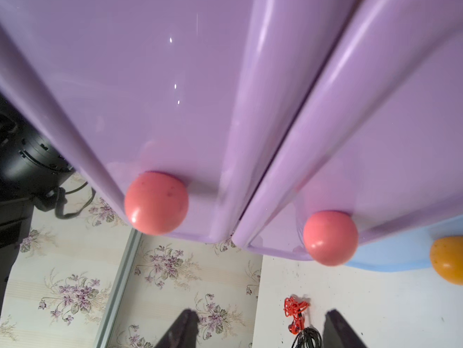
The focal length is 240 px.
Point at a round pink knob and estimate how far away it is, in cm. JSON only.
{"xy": [155, 200], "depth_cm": 8.5}
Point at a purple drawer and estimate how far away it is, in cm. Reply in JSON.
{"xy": [162, 75], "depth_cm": 5.2}
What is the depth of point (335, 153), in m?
0.064
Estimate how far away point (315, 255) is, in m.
0.101
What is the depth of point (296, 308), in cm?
37.4
